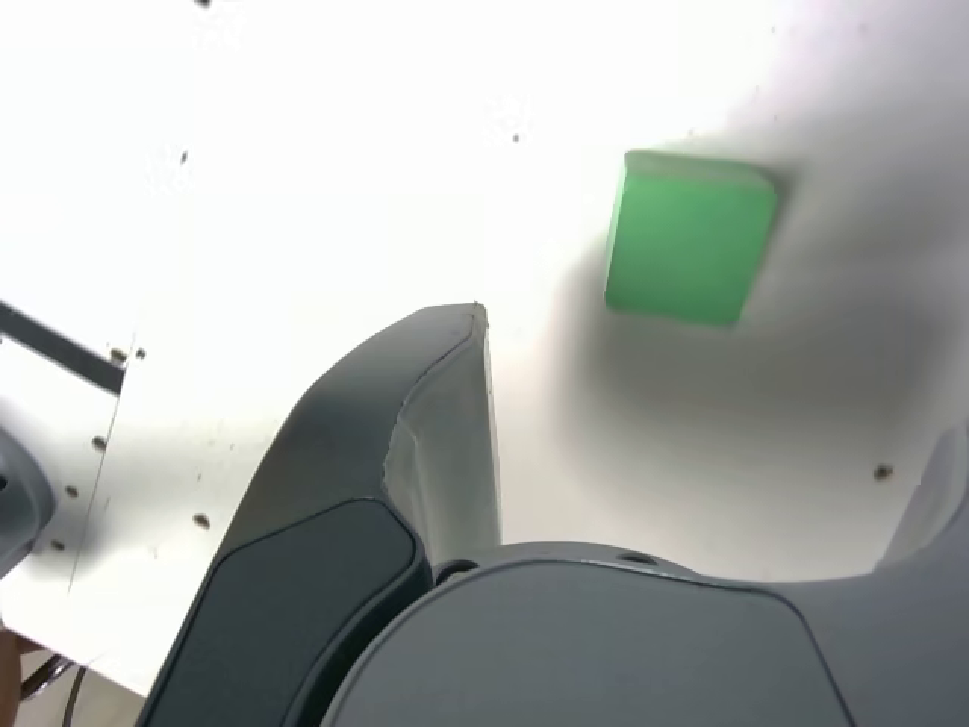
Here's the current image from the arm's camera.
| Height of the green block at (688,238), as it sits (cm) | 4.3 |
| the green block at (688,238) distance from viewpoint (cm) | 16.0 |
